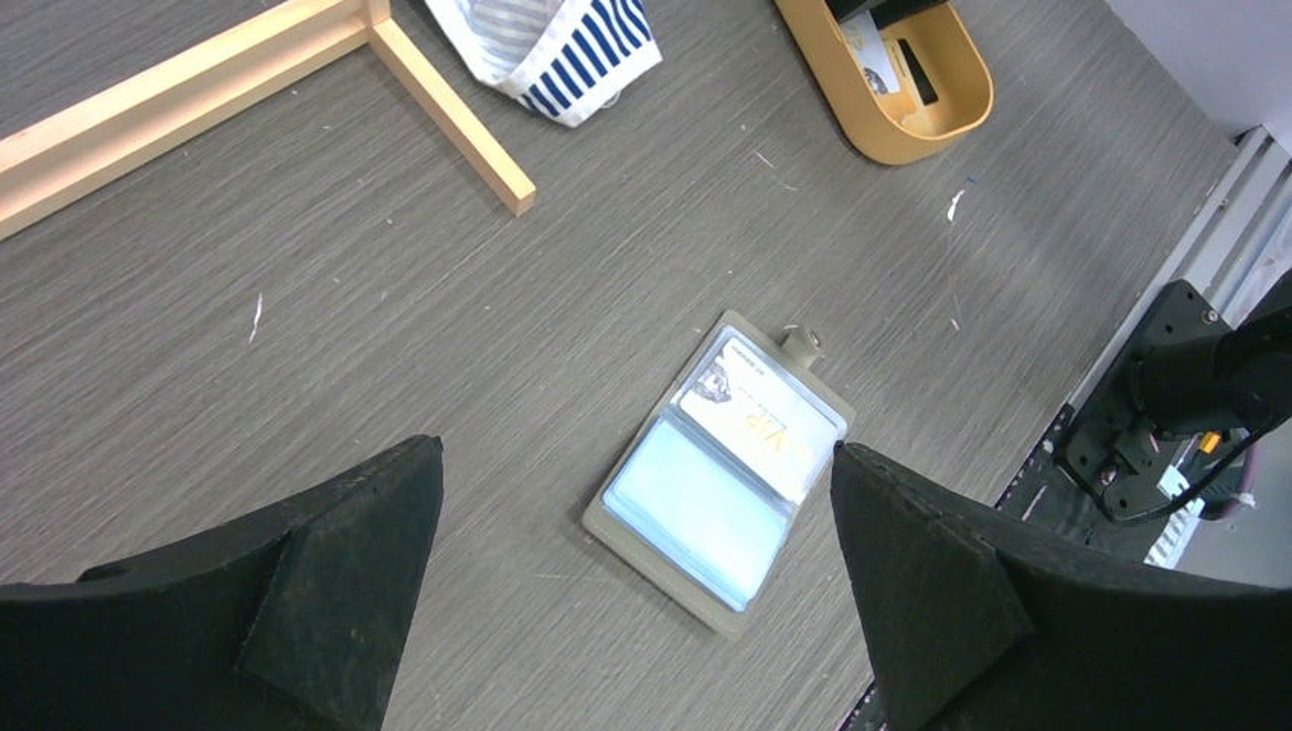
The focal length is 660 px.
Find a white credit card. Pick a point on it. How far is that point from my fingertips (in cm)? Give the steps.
Where the fingertips would meet: at (634, 448), depth ≈ 14.9 cm
White credit card: at (747, 407), depth ≈ 37.7 cm
Ahead = object depth - fingertip depth = 37.7 - 14.9 = 22.8 cm
Right of the fingertips ≈ 6.1 cm
Down from the fingertips ≈ 0.4 cm
Total distance = sqrt(ahead^2 + right^2 + down^2) = sqrt(22.8^2 + 6.1^2 + 0.4^2) = 23.6 cm
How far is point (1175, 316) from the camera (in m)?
0.49
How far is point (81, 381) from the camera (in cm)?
30.2
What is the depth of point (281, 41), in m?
0.33
